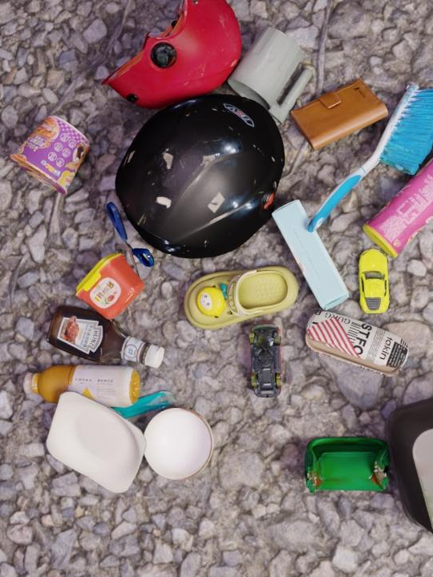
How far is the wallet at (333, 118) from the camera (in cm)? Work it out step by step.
Edges: (301, 132), (376, 95)
Actual size ≈ 13.6 cm
Size in pixels = sqrt((376 - 301)^2 + (132 - 95)^2) = 84 px
Focal length ≈ 740 px
Distance from the camera = focal length * actual size / size in pixels = 740 * 13.6 / 84 = 119.8 cm
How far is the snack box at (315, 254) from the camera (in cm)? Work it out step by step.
Edges: (282, 205), (337, 305)
Actual size ≈ 18.2 cm
Size in pixels = sqrt((337 - 282)^2 + (305 - 205)^2) = 114 px
Distance from the camera = focal length * actual size / size in pixels = 740 * 18.2 / 114 = 118.1 cm
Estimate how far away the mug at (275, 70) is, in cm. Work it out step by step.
Edges: (286, 34), (240, 96)
Actual size ≈ 12.5 cm
Size in pixels = sqrt((286 - 240)^2 + (96 - 34)^2) = 77 px
Distance from the camera = focal length * actual size / size in pixels = 740 * 12.5 / 77 = 120.1 cm
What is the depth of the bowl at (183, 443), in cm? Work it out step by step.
Edges: (178, 407), (178, 479)
Actual size ≈ 11.6 cm
Size in pixels = 479 - 407 = 72 px
Distance from the camera = focal length * actual size / size in pixels = 740 * 11.6 / 72 = 119.2 cm
